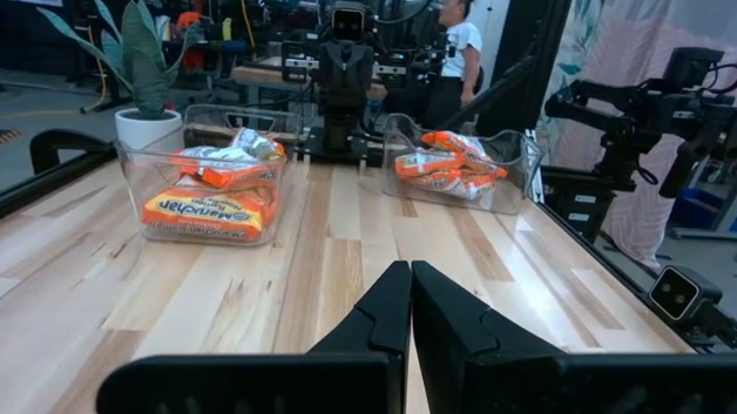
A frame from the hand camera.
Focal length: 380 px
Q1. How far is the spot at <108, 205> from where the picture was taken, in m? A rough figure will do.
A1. 0.49 m.

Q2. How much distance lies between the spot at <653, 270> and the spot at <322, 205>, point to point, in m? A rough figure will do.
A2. ~2.61 m

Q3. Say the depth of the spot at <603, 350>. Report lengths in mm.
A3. 341 mm from the camera.

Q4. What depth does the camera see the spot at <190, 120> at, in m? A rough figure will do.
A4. Roughly 0.74 m from the viewpoint.

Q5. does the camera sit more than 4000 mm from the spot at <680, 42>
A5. No.

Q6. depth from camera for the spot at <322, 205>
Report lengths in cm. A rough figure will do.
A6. About 56 cm from the camera.

